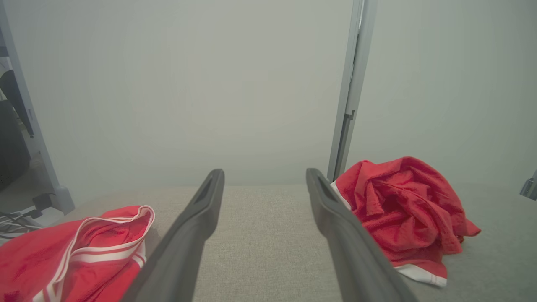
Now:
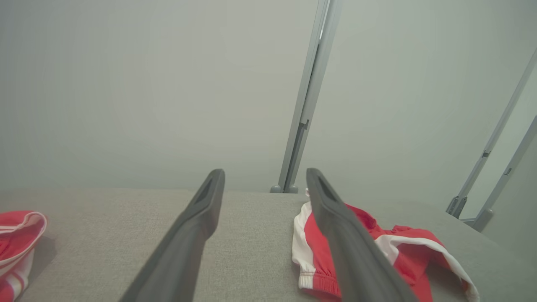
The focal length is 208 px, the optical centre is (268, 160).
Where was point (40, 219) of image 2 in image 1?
[147, 212]
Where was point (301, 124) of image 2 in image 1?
[346, 115]
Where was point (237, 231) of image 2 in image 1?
[302, 218]
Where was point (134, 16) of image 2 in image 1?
[188, 38]
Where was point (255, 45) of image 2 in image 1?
[295, 45]
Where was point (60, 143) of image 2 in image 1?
[138, 155]
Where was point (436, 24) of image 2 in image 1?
out of view
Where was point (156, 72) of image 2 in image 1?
[210, 84]
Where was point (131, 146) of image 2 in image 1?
[194, 152]
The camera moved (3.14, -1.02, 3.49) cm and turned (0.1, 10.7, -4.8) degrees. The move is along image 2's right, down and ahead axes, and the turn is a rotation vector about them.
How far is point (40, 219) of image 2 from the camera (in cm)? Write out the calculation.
Same point in image 1: (147, 212)
Lens distortion: too large to triangulate
Depth by eye ~ 21.8 cm
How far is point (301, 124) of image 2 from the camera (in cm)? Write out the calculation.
Same point in image 1: (346, 115)
Lens distortion: small
Without the rotation = (346, 115) rotated by (-0.1, -10.7, 4.8) degrees = (307, 122)
Parallax in x = 307 - 301 = 6 px, too small to triangulate
Depth by eye ~ 72.3 cm
